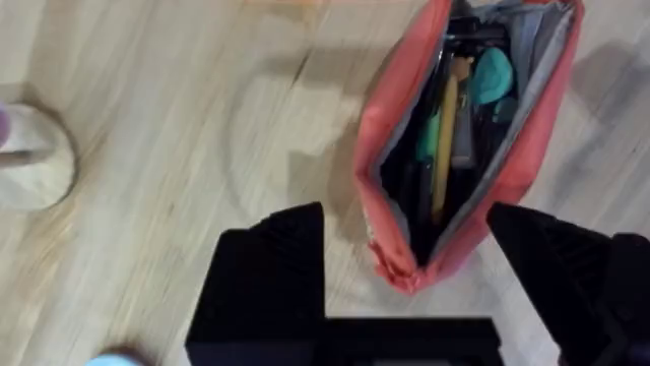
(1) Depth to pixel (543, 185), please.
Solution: 310 mm.
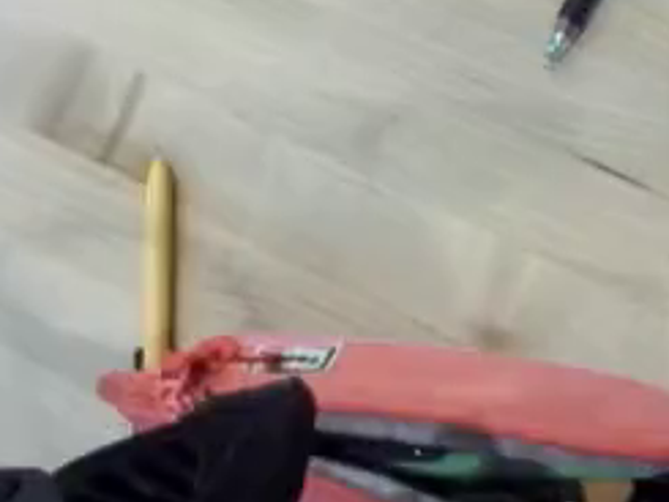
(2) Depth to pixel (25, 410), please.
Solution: 466 mm.
